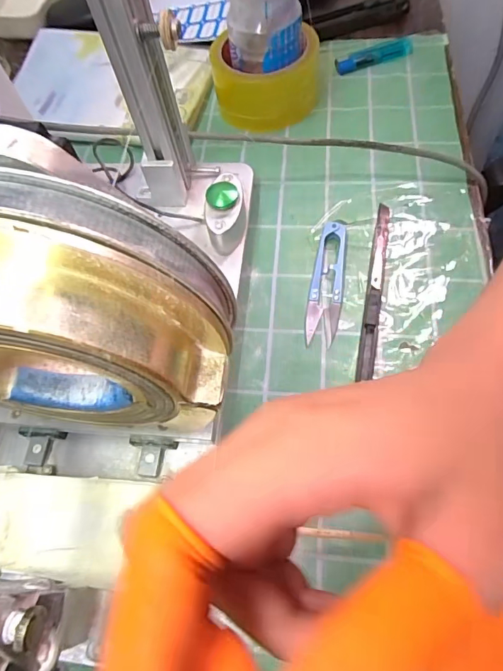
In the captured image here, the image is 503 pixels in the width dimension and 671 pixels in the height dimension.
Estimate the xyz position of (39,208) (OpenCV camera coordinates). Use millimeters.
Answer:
(-56, -33, 115)

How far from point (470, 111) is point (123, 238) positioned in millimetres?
665

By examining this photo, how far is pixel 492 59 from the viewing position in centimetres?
56.9

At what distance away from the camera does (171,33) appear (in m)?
0.246

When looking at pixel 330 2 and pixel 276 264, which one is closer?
pixel 276 264

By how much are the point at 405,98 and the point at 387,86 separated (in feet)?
0.078

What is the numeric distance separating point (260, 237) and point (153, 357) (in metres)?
0.249

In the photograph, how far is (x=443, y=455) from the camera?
11.1cm

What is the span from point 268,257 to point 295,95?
0.178 meters

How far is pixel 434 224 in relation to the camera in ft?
1.136

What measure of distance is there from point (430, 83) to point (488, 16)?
0.212 m

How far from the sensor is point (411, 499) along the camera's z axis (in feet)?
0.366

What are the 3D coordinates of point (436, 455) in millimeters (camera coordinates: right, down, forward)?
(47, 30, 111)

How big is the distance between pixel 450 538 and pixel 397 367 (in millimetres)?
203

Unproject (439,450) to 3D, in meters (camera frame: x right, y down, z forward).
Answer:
(0.048, 0.029, 0.111)

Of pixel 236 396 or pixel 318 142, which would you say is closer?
pixel 236 396

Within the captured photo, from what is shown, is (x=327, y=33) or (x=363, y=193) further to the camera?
(x=327, y=33)

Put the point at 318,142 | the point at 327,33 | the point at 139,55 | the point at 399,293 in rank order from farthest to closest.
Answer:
the point at 327,33, the point at 318,142, the point at 399,293, the point at 139,55

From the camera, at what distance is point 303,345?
1.020 feet

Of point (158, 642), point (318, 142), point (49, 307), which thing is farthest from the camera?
point (318, 142)

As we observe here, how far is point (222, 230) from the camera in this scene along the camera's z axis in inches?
12.18

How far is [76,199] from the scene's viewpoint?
0.393 ft

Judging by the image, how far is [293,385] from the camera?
0.976 feet
